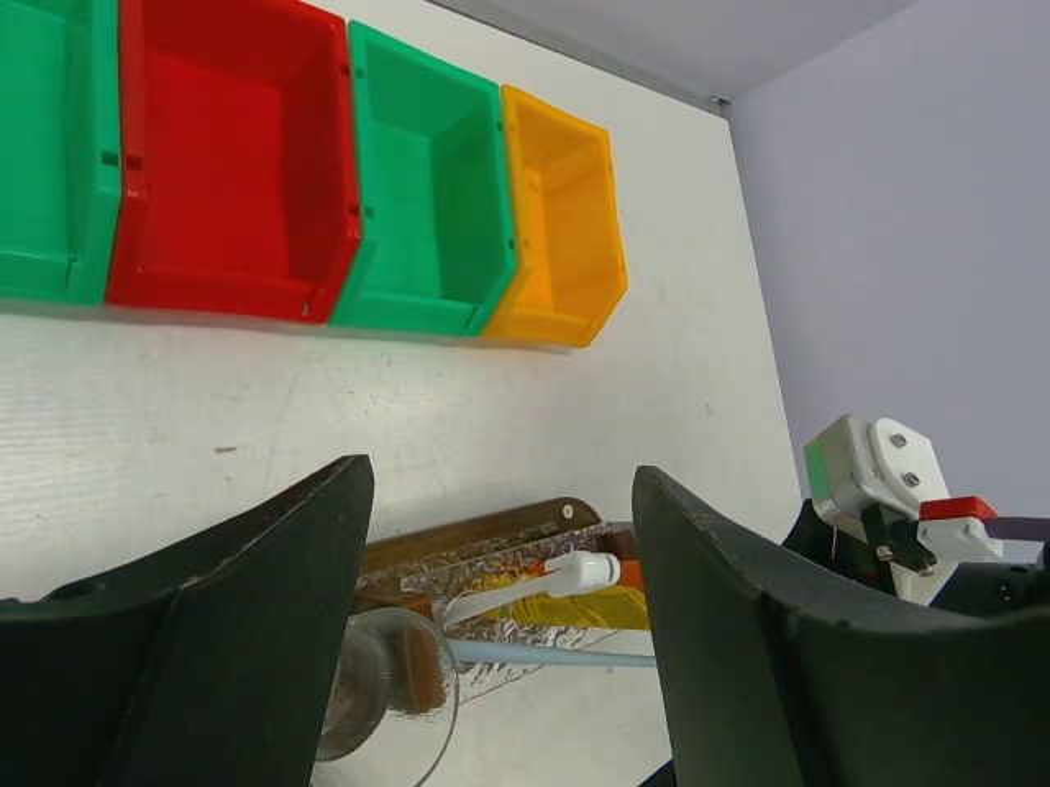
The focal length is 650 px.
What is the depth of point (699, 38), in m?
0.745
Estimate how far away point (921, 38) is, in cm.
73.8
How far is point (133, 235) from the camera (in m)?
0.306
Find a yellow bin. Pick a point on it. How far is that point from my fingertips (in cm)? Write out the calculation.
Where the fingertips would meet: at (499, 475), depth: about 14.9 cm
Yellow bin: at (566, 287), depth: about 57.1 cm
Forward = object depth - fingertip depth = 57.1 - 14.9 = 42.2 cm
Right of the fingertips: about 4.5 cm
Down from the fingertips: about -11.7 cm
Distance = sqrt(forward^2 + right^2 + down^2) = sqrt(42.2^2 + 4.5^2 + (-11.7)^2) = 44.0 cm
